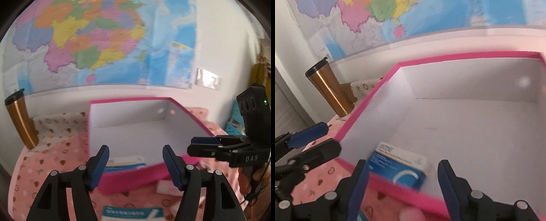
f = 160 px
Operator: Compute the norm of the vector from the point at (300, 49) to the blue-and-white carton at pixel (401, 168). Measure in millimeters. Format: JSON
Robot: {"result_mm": 845}
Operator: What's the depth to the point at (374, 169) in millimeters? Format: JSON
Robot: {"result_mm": 255}
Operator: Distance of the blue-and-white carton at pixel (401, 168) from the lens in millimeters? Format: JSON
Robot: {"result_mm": 237}
